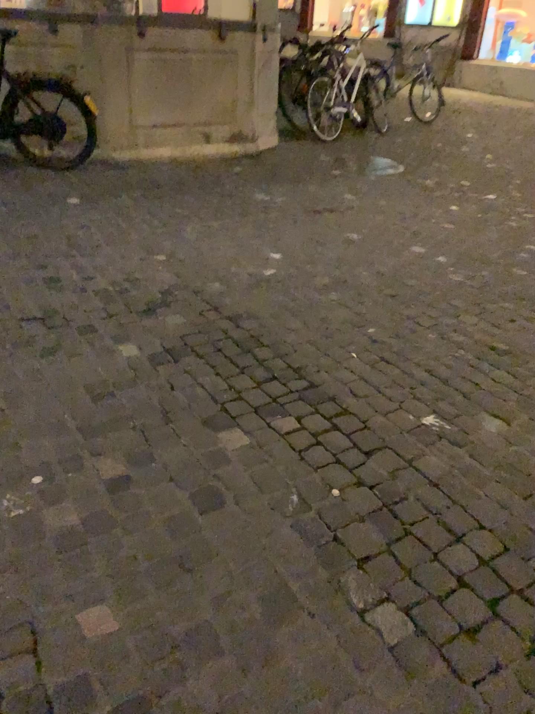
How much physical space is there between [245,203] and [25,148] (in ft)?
5.63

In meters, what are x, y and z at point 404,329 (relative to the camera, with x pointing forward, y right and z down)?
(2.69, 0.63, -0.09)

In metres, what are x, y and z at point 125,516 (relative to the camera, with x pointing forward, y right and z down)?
(1.59, -0.38, 0.45)

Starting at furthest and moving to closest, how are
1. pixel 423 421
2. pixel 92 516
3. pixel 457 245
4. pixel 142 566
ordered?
pixel 457 245, pixel 423 421, pixel 92 516, pixel 142 566

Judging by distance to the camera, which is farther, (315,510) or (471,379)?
(471,379)

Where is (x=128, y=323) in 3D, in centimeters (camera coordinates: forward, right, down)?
(257, -60, -11)

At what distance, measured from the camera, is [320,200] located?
14.8 ft

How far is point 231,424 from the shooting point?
198 cm

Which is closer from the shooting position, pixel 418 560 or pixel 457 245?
pixel 418 560

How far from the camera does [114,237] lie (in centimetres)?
349

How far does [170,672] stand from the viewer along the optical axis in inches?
48.5

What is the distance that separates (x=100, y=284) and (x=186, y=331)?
0.65m

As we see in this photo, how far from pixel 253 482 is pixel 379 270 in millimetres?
1905

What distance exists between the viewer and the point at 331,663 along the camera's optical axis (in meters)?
1.28

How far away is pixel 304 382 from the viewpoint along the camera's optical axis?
2242 millimetres

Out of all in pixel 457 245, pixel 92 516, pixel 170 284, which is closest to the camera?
pixel 92 516

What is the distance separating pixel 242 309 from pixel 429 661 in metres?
1.77

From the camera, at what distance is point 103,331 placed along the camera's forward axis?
249 centimetres

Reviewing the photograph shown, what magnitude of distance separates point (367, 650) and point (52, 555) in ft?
2.58

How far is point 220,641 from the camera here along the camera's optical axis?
1.30 meters

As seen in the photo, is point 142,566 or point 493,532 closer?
point 142,566

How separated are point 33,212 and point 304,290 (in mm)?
1920

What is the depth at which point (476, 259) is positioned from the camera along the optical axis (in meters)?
3.60
